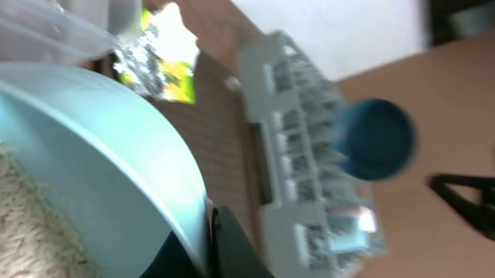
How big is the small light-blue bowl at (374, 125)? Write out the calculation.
Real size ≈ 19.4 cm
Edge pixels: (360, 101), (389, 176)
Size in pixels = sqrt((389 - 360)^2 + (176 - 101)^2) = 80 px
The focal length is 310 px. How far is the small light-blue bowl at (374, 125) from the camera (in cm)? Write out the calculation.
Distance from the camera = focal length * real size / size in pixels = 310 * 19.4 / 80 = 75.2 cm
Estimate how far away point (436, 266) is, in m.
0.85
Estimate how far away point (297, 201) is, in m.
0.49
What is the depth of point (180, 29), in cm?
41.3
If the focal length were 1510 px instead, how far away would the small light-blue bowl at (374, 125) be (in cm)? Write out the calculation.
Distance from the camera = focal length * real size / size in pixels = 1510 * 19.4 / 80 = 366.2 cm
